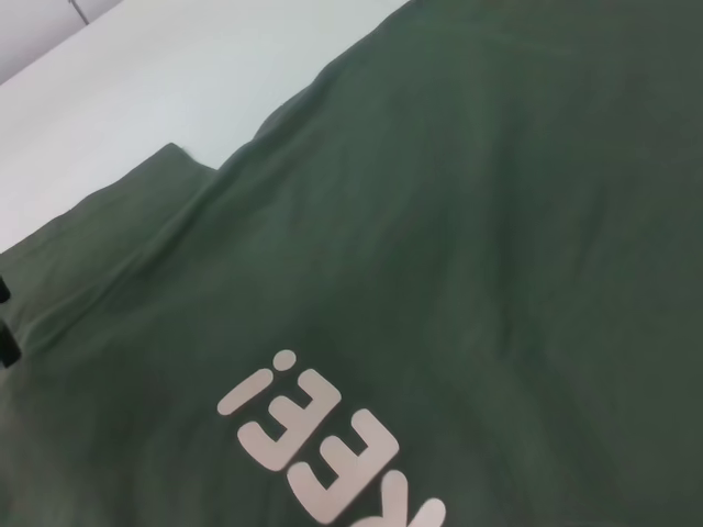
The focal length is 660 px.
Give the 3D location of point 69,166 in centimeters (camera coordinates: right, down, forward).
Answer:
(-24.6, -8.6, 57.4)

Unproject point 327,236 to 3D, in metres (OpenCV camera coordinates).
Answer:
(-0.019, -0.019, 0.430)

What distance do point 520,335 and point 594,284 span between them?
0.049m

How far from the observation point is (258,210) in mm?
465

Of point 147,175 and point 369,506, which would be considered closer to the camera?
point 369,506

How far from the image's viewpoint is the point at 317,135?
0.500 meters

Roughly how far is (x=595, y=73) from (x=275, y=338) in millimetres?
280

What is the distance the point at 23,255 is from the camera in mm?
516

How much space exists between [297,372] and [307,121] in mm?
223

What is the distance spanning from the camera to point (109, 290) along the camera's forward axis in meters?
0.452

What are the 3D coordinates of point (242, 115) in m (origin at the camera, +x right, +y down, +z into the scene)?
(-0.095, -0.124, 0.547)

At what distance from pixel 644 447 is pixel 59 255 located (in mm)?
414

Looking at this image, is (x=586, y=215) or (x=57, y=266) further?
(x=57, y=266)

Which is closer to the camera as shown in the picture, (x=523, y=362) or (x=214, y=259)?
(x=523, y=362)

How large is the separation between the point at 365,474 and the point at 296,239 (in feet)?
0.556

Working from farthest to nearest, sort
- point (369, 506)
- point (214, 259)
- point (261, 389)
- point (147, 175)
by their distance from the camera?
point (147, 175) > point (214, 259) > point (261, 389) > point (369, 506)

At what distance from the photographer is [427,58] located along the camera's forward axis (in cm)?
52.0

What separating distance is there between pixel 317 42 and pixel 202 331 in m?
0.297

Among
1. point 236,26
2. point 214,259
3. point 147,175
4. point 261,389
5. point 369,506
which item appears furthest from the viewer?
point 236,26

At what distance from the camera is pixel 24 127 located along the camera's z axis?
638 mm

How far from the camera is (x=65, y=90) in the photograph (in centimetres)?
65.9

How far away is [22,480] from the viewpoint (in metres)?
0.380

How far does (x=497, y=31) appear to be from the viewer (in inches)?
20.35
